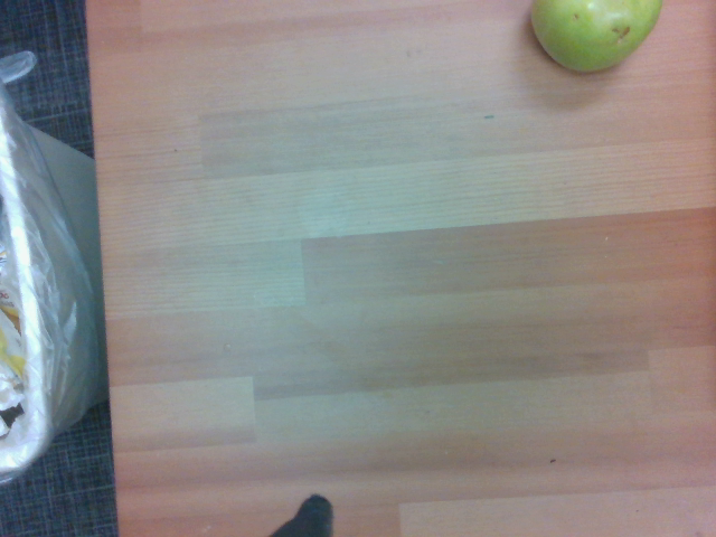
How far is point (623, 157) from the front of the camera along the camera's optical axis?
43.6 centimetres

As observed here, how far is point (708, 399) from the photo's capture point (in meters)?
0.429

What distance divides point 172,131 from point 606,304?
301 millimetres

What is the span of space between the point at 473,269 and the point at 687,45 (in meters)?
0.197

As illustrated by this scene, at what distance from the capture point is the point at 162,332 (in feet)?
1.438

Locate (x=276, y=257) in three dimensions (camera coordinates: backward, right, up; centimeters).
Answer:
(-43.9, -5.2, 0.8)

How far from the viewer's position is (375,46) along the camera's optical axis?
17.41 inches

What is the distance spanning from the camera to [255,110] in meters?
0.443

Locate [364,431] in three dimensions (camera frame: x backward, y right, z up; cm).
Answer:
(-43.3, 0.4, -10.3)

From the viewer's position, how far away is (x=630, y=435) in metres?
0.429

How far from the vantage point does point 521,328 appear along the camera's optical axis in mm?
433

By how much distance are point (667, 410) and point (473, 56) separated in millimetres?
256

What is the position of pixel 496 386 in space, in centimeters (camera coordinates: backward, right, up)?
(-43.2, 8.8, -7.4)

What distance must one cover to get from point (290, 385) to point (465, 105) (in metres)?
0.213

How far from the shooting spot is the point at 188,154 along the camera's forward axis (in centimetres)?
44.3

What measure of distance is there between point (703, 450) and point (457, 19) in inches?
12.37

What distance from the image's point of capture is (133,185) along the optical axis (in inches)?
17.44

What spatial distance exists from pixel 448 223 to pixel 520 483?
17.1 centimetres
